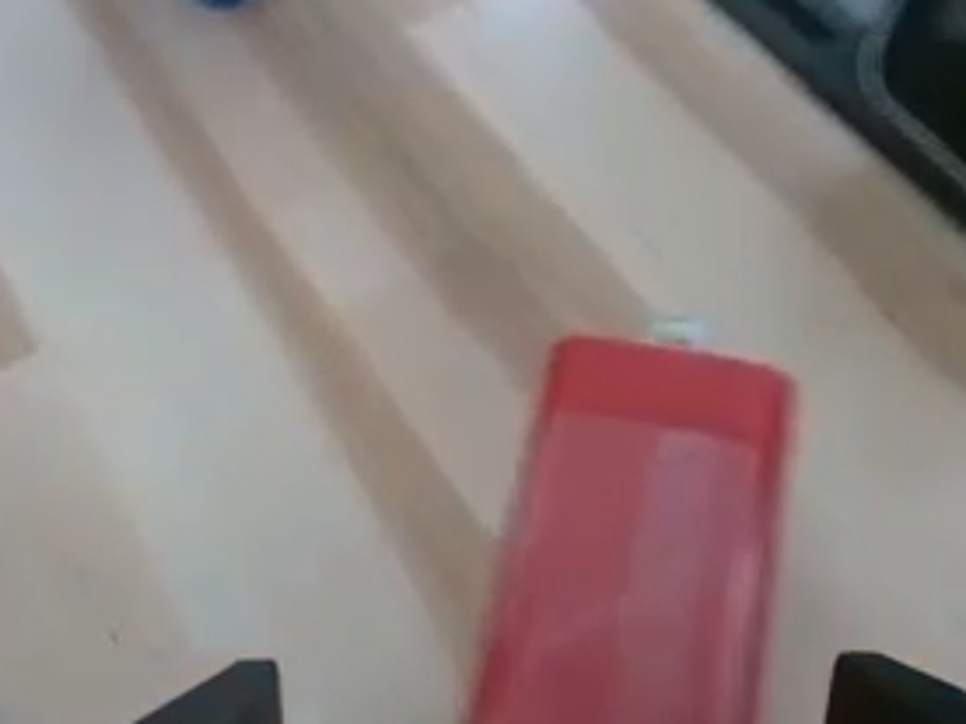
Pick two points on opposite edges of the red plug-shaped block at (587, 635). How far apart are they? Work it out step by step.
Physical size ≈ 2.7 cm
Opposite edges: (486, 615), (761, 670)
Size in pixels = √((761 − 486)² + (670 − 615)²) = 280 px
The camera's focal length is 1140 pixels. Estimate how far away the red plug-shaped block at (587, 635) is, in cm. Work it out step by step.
Distance = focal length × physical size ÷ size in pixels = 1140 × 2.7 ÷ 280 = 11.0 cm
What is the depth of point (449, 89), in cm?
21.3
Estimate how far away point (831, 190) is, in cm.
19.7
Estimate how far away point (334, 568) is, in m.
0.163
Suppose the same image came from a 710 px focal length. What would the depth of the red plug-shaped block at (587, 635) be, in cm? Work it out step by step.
Distance = focal length × physical size ÷ size in pixels = 710 × 2.7 ÷ 280 = 6.8 cm
